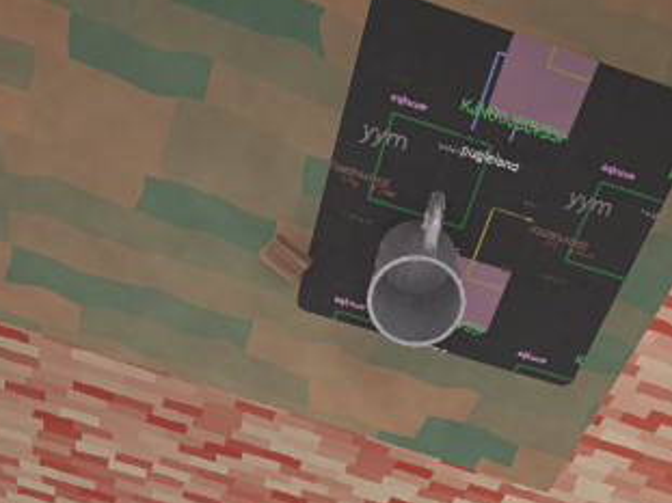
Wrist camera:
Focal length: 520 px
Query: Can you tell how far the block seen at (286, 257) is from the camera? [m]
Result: Roughly 0.47m.
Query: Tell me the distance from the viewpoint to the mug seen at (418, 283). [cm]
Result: Roughly 47cm.
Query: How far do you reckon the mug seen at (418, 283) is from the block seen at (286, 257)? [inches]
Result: Roughly 5in.
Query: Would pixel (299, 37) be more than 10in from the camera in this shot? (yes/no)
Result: Yes.
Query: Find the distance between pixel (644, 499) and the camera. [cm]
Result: Roughly 127cm.
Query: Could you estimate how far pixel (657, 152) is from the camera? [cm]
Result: Roughly 41cm.
